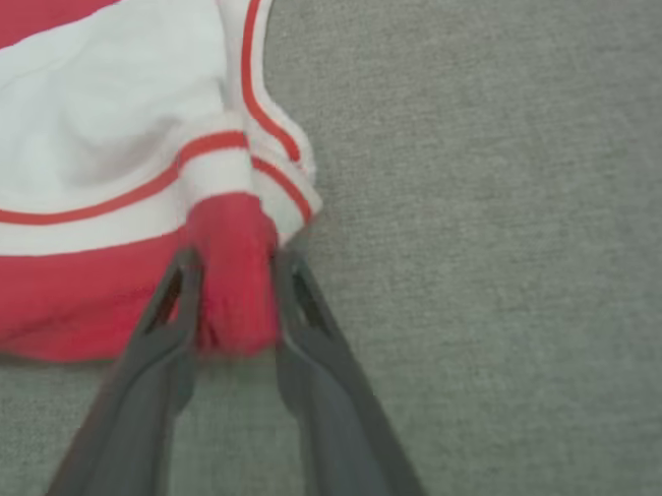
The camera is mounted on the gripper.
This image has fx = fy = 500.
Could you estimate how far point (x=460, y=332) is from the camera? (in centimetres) approximately 13.3 centimetres
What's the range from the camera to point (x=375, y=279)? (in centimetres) approximately 13.8 centimetres
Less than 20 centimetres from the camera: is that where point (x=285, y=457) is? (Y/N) Y
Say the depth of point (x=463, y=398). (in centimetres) approximately 12.8 centimetres
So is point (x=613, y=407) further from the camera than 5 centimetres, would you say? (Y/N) Y
